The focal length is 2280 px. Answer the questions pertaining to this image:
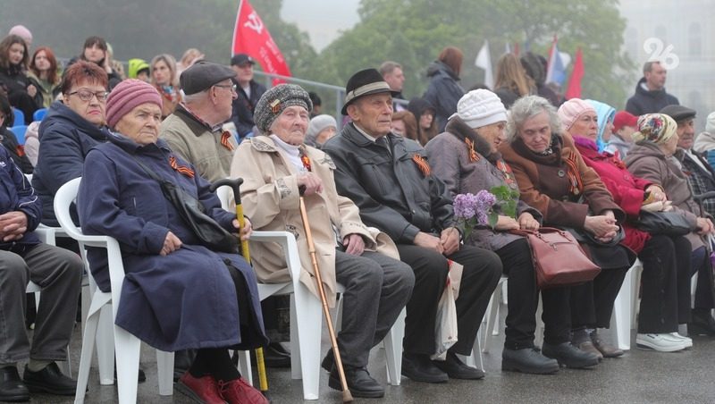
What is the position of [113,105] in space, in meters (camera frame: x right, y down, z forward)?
(-1.15, -0.45, 10.68)

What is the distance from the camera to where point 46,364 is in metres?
11.0

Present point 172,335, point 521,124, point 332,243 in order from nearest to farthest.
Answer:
point 172,335, point 332,243, point 521,124

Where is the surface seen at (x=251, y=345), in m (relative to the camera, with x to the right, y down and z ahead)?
(-0.49, 0.66, 10.45)

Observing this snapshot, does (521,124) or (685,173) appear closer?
(521,124)

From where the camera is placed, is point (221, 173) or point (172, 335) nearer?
point (172, 335)

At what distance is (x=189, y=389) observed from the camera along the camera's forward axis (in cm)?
1039

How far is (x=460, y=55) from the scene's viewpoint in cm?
2200

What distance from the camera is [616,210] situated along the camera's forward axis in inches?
588

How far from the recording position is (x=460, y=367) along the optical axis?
41.7ft

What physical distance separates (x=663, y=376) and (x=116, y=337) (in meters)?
4.44

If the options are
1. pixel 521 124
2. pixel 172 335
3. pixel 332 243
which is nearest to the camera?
pixel 172 335

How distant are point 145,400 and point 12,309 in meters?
0.91

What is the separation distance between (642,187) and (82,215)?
6667 millimetres

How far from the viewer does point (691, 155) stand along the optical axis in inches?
699

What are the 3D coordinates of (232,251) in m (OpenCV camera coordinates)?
(-0.60, 0.24, 10.94)

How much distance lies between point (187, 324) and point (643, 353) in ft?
19.3

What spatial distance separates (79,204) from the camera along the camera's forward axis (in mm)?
10266

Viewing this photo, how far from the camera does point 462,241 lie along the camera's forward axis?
13.1 meters

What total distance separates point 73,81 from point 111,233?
2.60 meters

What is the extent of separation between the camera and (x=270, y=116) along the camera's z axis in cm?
1227

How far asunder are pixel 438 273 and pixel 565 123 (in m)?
3.94

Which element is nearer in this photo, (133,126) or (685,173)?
(133,126)
